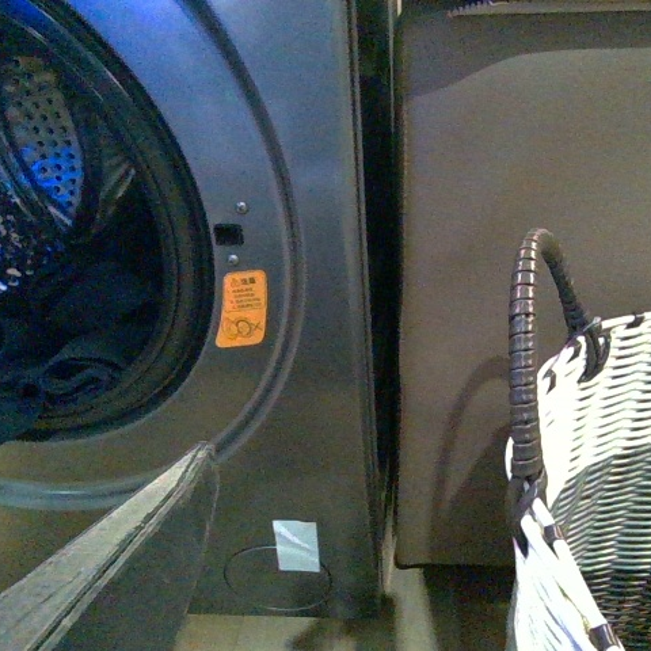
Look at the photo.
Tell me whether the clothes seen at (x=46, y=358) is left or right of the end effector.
Left.
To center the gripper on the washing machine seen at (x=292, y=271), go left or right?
Left.
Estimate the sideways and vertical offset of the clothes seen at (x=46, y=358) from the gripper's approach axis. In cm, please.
Left: 28.8 centimeters and down: 17.0 centimeters.
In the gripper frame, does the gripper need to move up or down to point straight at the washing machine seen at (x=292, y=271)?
Down.
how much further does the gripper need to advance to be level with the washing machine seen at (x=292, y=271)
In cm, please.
26.6 centimeters.
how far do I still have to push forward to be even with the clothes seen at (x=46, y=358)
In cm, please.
29.3 centimeters.
